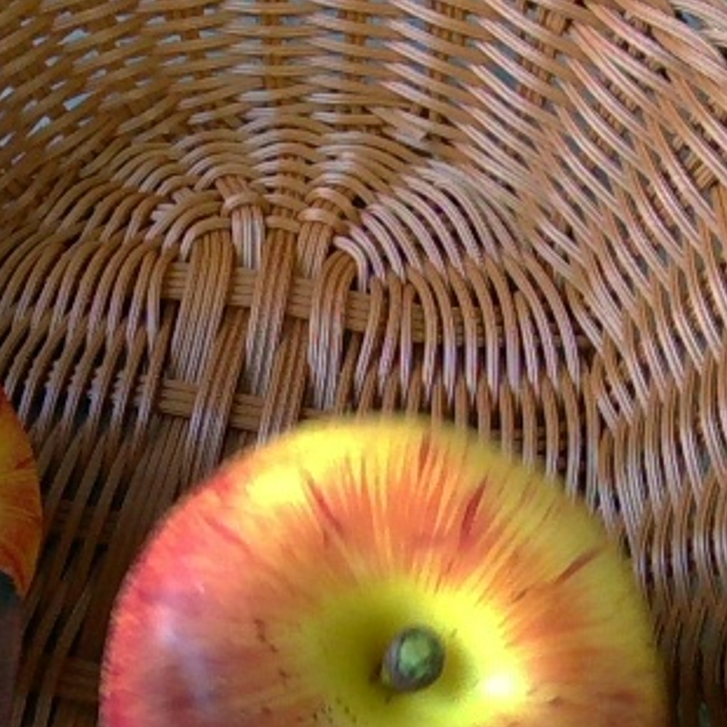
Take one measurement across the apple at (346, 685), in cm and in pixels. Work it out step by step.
Real size ≈ 7.4 cm
Edge pixels: (102, 685), (664, 685)
Size in pixels = 664 - 102 = 562 px
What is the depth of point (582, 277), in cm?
22.1
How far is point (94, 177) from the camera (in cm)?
24.6
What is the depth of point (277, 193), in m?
0.237
